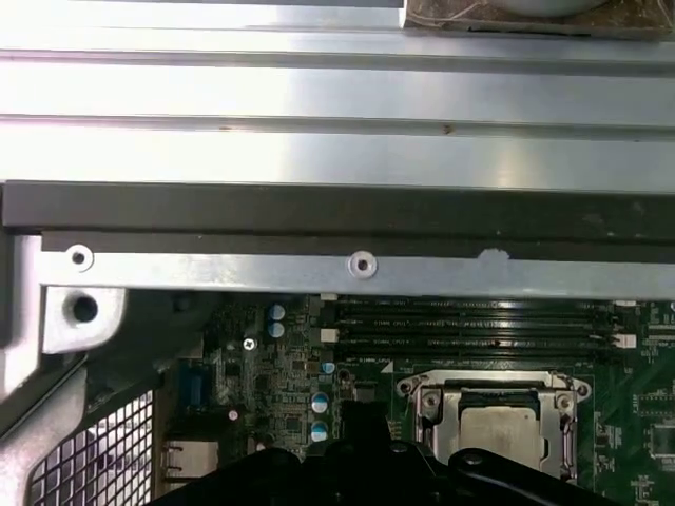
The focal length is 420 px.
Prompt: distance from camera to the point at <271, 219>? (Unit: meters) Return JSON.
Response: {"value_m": 0.07}

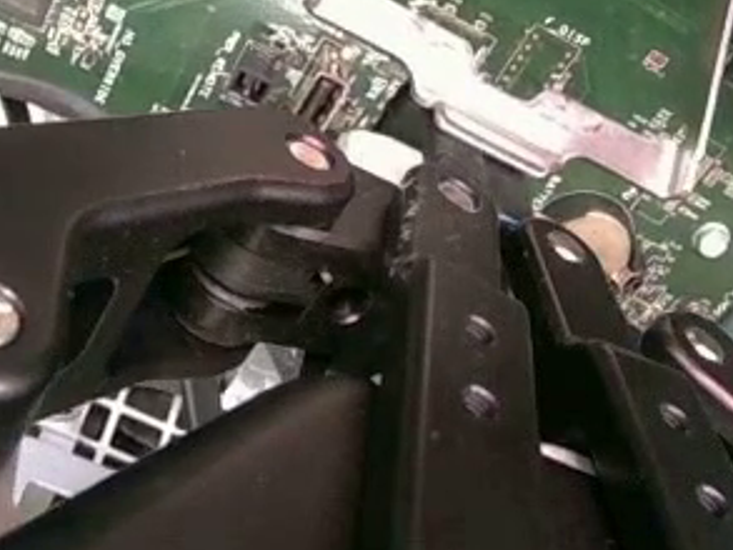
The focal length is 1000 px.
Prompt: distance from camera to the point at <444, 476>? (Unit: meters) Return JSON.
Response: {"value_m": 0.07}

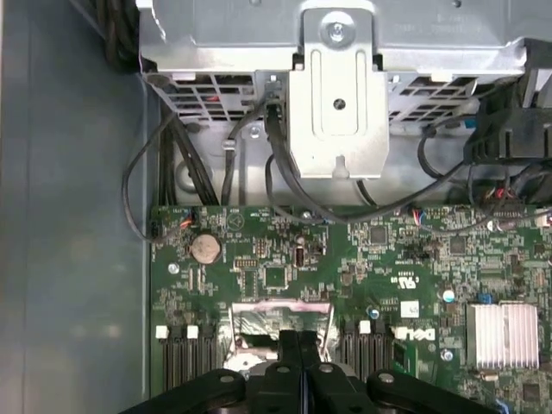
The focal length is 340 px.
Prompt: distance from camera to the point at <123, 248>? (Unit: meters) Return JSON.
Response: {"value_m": 0.20}

